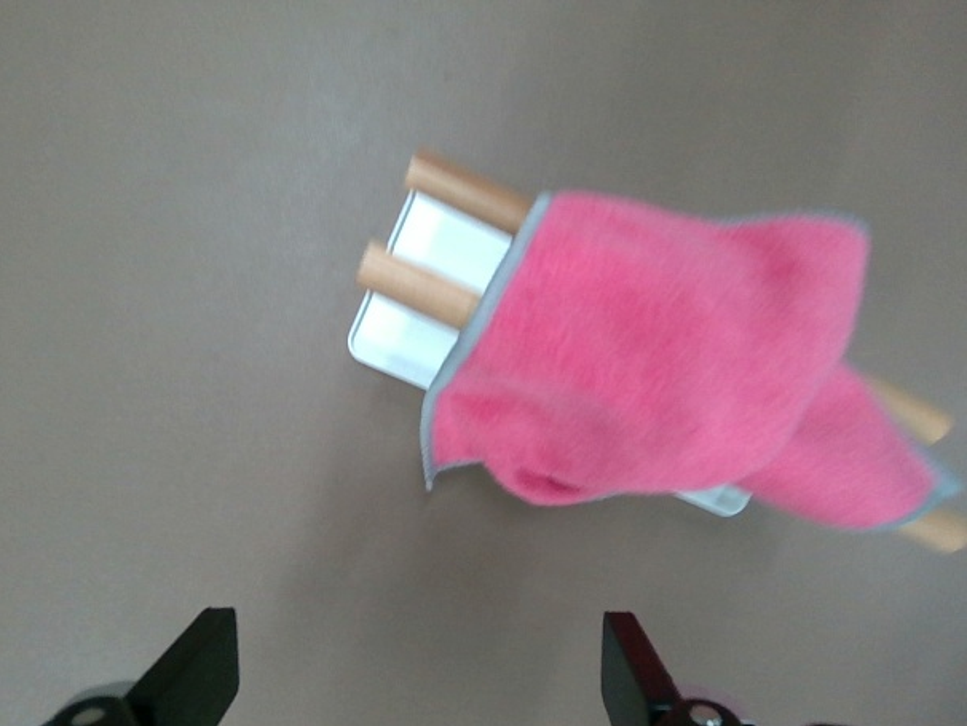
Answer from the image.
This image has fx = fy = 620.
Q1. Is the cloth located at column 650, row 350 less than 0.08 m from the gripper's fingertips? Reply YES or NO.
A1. NO

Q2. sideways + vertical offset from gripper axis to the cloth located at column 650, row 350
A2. 0.070 m right, 0.072 m up

